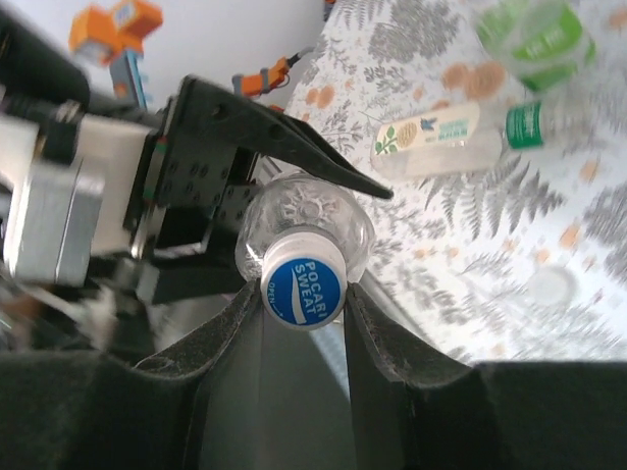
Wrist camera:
| nearer the camera, the green bottle @ [538, 35] or the blue cap @ [306, 289] | The blue cap |
| point [533, 216] depth from viewpoint | 36.8 centimetres |
| the green cap @ [523, 124] depth | 34.5 centimetres |
| 3D distance between the labelled bottle @ [431, 146] and the blue cap @ [306, 289] | 30.6 centimetres |
